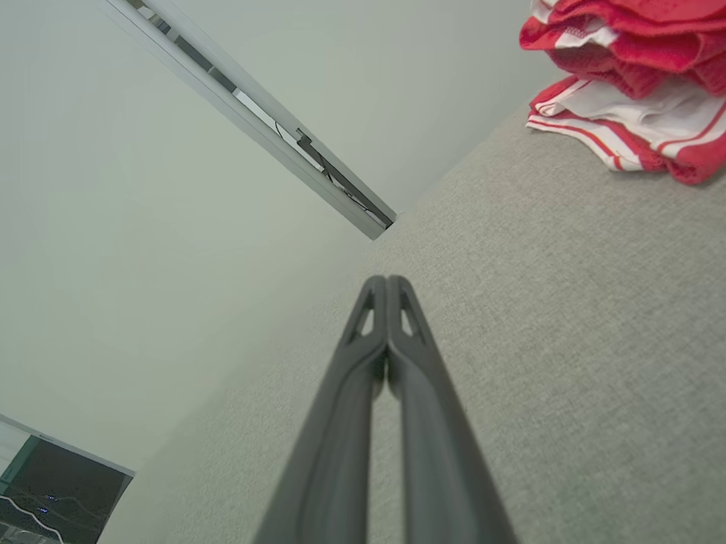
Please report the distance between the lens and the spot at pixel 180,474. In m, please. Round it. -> 0.44
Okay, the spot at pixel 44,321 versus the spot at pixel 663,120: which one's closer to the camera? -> spot at pixel 663,120
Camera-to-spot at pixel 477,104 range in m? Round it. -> 0.73
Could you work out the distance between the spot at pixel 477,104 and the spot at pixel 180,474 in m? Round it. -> 0.77
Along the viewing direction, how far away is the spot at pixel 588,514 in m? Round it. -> 0.13
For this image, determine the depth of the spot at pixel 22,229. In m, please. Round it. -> 0.77
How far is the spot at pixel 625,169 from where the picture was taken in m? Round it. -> 0.22
